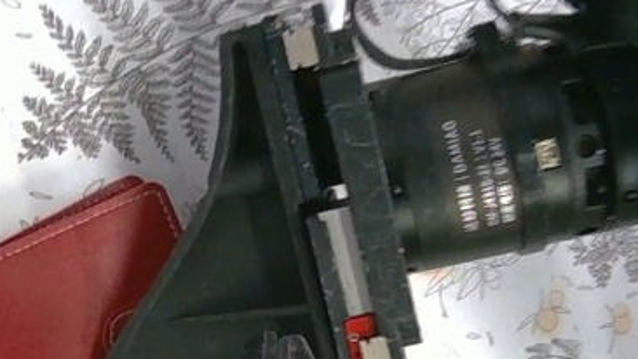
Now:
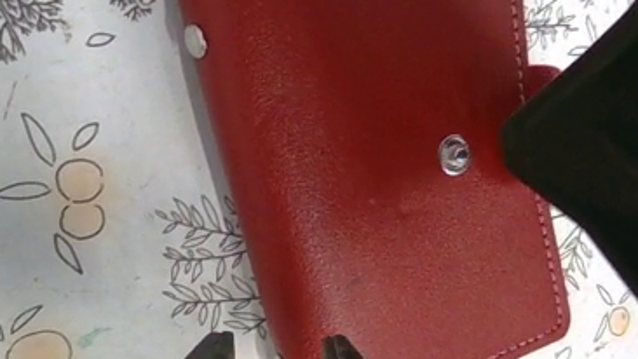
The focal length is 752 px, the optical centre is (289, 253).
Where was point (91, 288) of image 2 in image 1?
out of view
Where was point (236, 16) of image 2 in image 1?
[15, 276]
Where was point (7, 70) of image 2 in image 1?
out of view
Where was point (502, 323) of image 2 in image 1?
out of view
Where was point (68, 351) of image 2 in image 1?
out of view
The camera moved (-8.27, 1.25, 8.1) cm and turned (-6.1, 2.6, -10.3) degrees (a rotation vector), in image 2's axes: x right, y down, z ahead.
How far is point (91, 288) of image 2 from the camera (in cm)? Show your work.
Same point in image 1: out of view, so can't triangulate
Depth by eye ≈ 15.5 cm
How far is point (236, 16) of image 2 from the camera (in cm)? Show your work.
Same point in image 1: (15, 276)
Lens distortion: small
With the camera's turn undone = (15, 276) rotated by (6.1, -2.6, 10.3) degrees = (-18, 142)
Disparity in x = -18 − 236 = -254 px
Pixels from centre = -18 − 289 = -307 px
Depth = (focal length × move right − pixels from centre × move ahead) ÷ disparity = (752 × (-8.27) − (-307) × 8.1) ÷ (-254) = (-6219.04 − (-2486.7)) ÷ (-254) = -3732.34 ÷ (-254) = 14.7 cm
